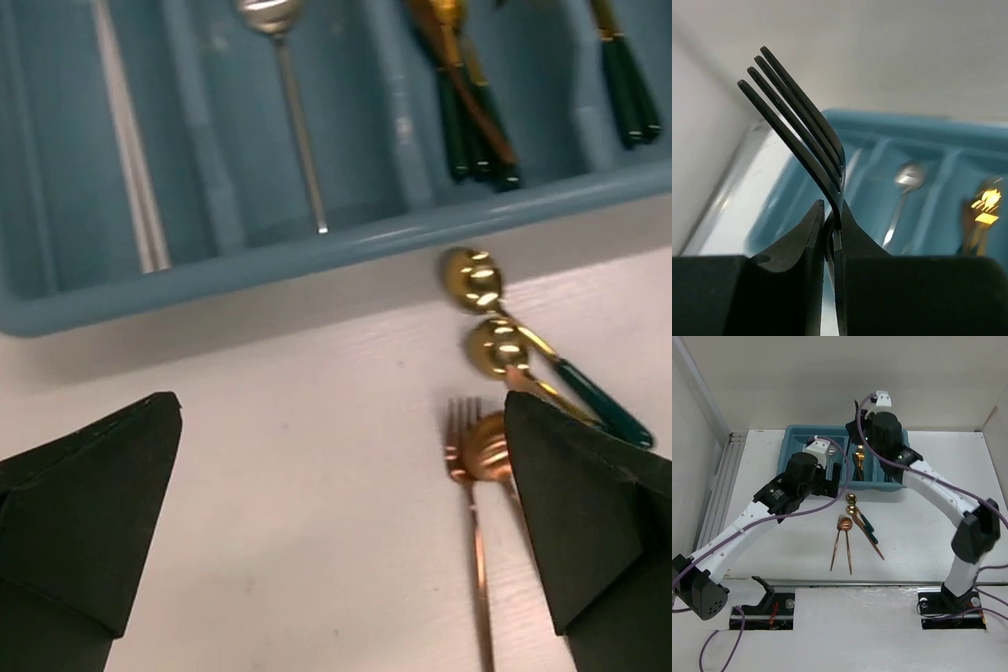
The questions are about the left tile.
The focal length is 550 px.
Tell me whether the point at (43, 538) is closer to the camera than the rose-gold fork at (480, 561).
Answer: yes
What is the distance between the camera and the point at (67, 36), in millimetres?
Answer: 404 mm
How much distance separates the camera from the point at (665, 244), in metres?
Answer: 0.383 m
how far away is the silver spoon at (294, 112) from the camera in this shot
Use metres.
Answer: 0.396 m
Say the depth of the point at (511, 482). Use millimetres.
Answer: 363 mm
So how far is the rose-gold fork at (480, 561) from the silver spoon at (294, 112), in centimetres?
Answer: 33.6 cm
